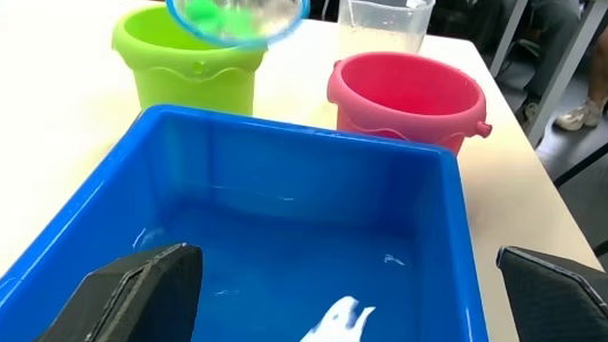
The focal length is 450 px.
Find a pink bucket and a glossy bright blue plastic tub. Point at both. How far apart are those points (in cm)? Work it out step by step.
Pink bucket: at (397, 96), depth: about 38.1 cm
Glossy bright blue plastic tub: at (305, 217), depth: about 29.4 cm
Offset across the image: about 12.8 cm
Depth offset = 38.1 - 29.4 = 8.7 cm
Total distance = sqrt(offset across the image^2 + depth offset^2) = sqrt(12.8^2 + 8.7^2) = 15.5 cm
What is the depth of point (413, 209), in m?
0.28
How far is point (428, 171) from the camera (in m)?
0.27
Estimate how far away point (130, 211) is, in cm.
24.0
